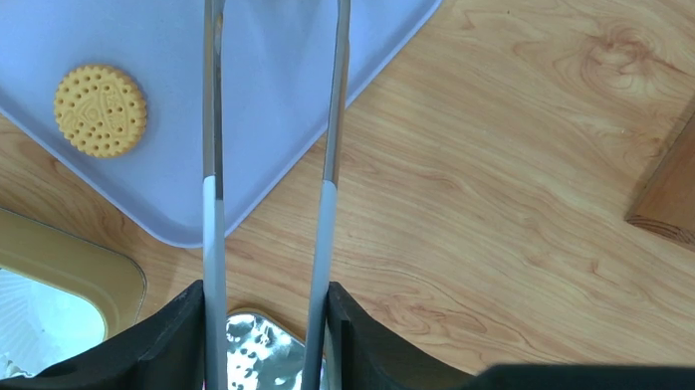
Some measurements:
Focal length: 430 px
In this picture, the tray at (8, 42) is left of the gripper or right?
Should be left.
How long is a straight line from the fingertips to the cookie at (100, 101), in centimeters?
approx 14.9 cm
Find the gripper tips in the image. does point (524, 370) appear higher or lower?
Point (524, 370) is lower in the image.
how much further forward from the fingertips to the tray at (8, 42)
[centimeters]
Around 14.1 cm forward.
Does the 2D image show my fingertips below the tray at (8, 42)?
Yes.
